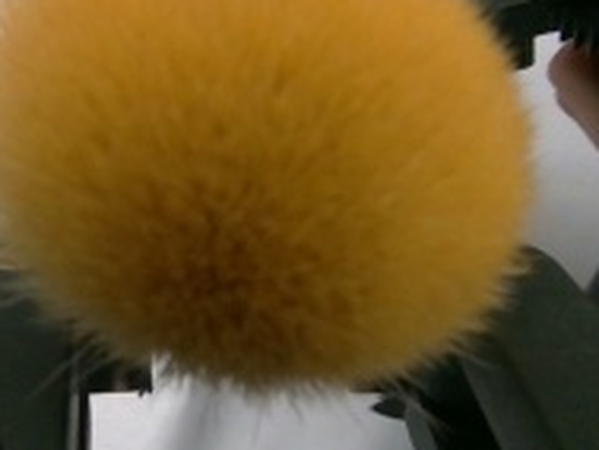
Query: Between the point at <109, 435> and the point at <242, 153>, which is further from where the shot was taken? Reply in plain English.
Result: The more distant is the point at <109, 435>.
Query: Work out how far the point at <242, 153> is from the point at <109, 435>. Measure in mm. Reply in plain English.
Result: About 175 millimeters apart.
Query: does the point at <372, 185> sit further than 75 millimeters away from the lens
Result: no
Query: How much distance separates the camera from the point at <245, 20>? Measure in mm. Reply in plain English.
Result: 56 millimeters, roughly.
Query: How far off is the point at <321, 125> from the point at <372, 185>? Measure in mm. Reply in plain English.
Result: Roughly 6 millimeters.
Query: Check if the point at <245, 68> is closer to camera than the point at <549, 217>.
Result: yes
